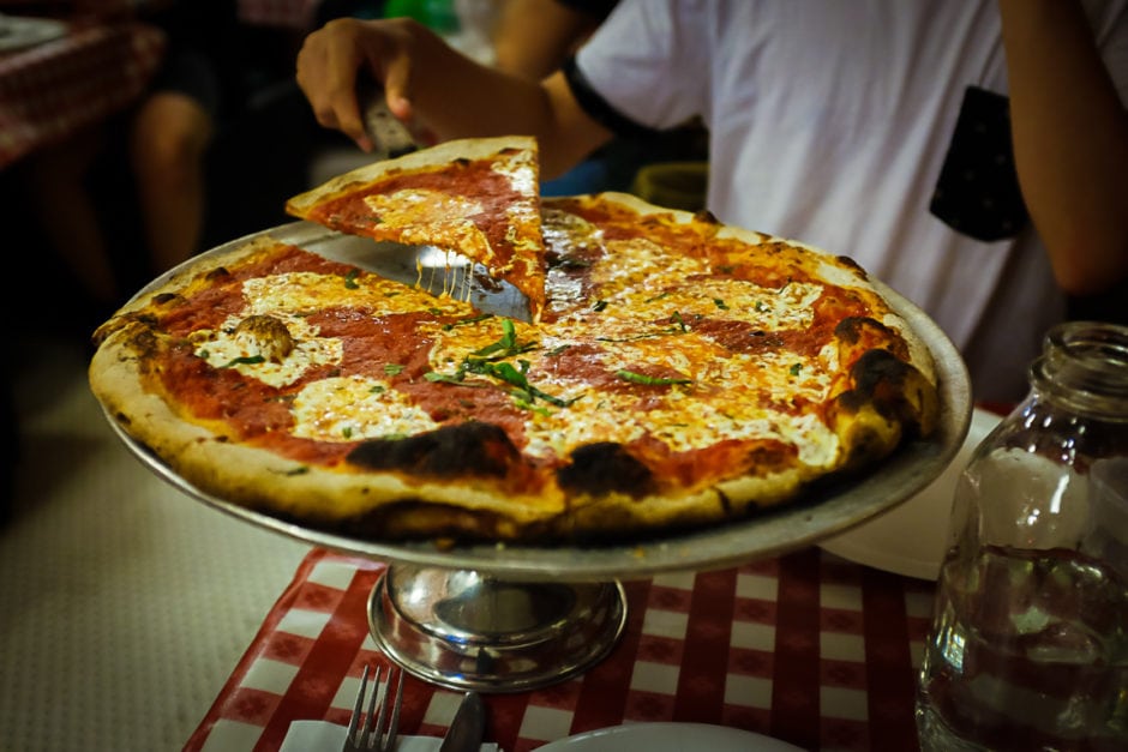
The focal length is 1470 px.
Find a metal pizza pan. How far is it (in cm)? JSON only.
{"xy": [635, 552], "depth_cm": 57.7}
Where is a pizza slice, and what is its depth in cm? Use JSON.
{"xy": [447, 206], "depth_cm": 88.6}
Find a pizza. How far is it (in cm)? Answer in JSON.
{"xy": [521, 397], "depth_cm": 67.8}
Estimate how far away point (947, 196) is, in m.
0.973
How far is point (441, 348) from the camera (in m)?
0.733
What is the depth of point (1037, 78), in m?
0.829
